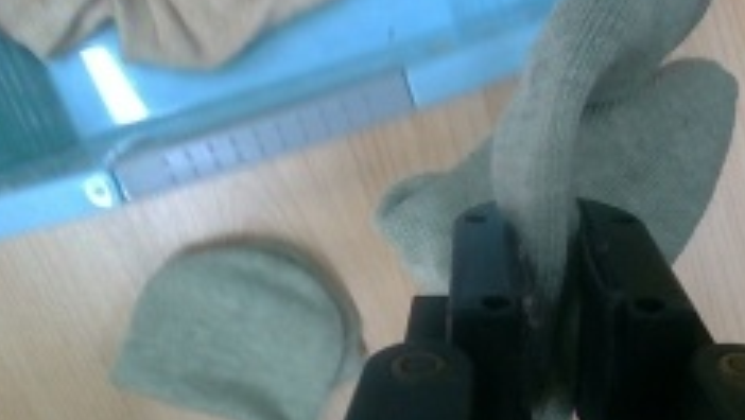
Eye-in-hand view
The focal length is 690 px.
the grey-green knitted sock at pixel (243, 348) measured width - 7.9 centimeters.
the grey-green knitted sock at pixel (243, 348) camera depth - 26.8 centimeters.
